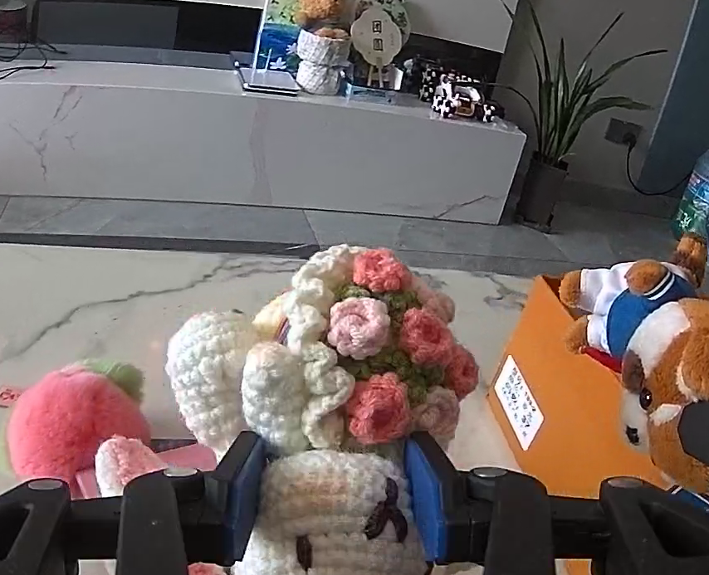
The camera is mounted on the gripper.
1. Depth-wise, the point at (459, 366) or the point at (422, 51): which comes first?
1) the point at (459, 366) 2) the point at (422, 51)
1) the point at (459, 366)
2. Need to know the nearer one: the pink ball seen at (75, 426) or the crochet bouquet seen at (353, 359).
1) the pink ball 2) the crochet bouquet
2) the crochet bouquet
3. How far is it from the pink ball seen at (75, 426) over to the point at (263, 195)?
1) 1.39 m 2) 0.66 m
1) 1.39 m
4. What distance separates the point at (663, 35) from the camera?
1) 1.28 m 2) 1.99 m
2) 1.99 m
